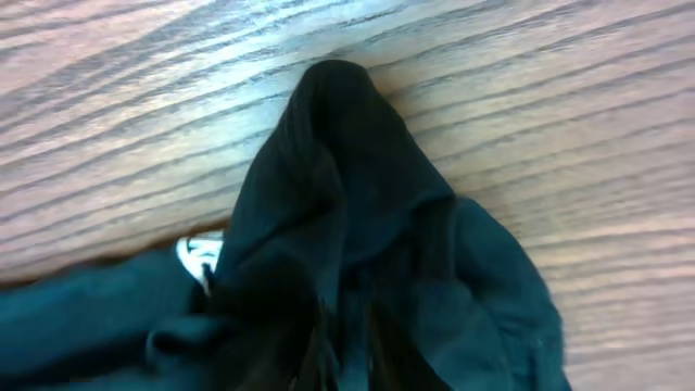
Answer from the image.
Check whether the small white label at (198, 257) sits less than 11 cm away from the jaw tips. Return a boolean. True
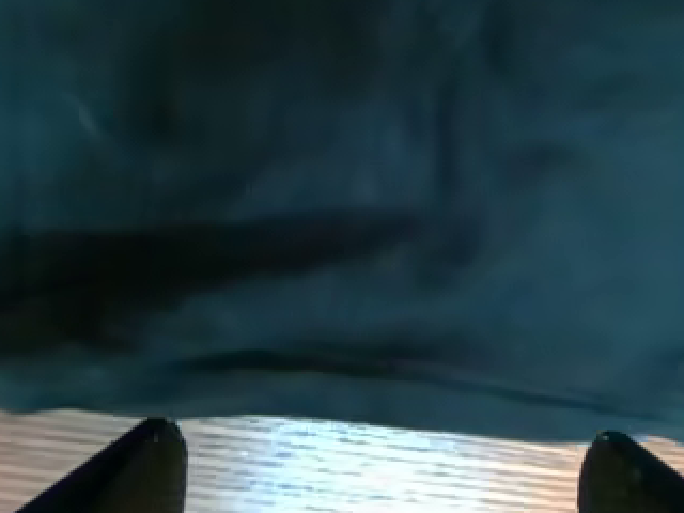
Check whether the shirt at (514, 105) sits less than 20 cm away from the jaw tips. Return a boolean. True
